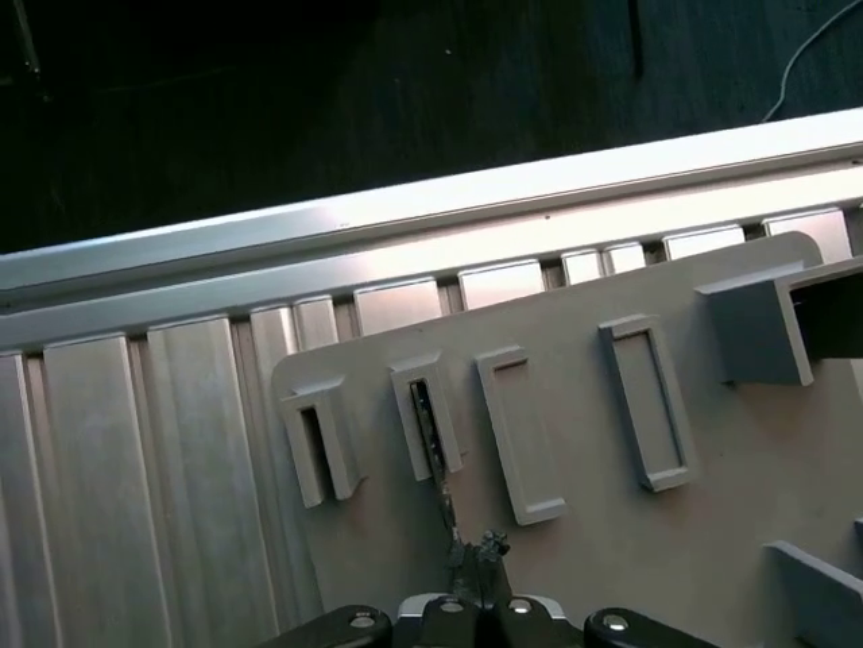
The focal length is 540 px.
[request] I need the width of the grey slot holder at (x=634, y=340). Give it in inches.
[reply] 0.8
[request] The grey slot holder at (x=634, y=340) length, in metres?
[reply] 0.059
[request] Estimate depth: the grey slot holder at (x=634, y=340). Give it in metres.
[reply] 0.185
